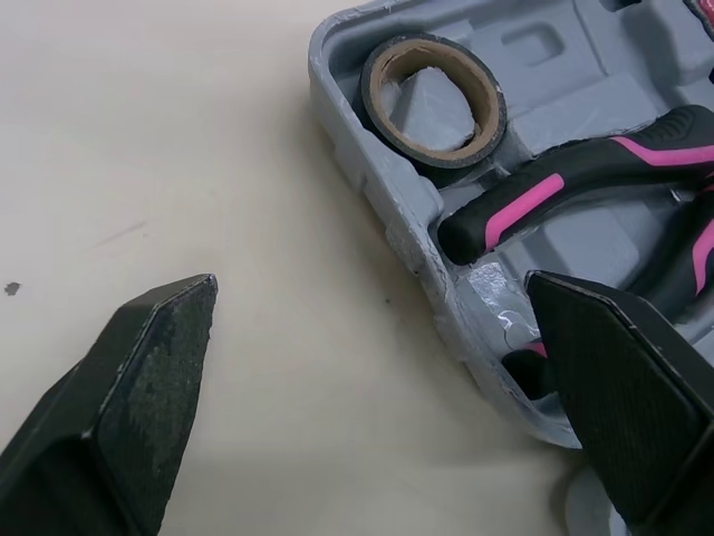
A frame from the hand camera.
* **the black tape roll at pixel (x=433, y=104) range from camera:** 12cm
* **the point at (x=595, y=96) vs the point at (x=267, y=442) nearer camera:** The point at (x=267, y=442)
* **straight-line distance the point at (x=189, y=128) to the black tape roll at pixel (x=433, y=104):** 7cm
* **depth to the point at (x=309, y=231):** 12cm
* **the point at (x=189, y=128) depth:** 12cm
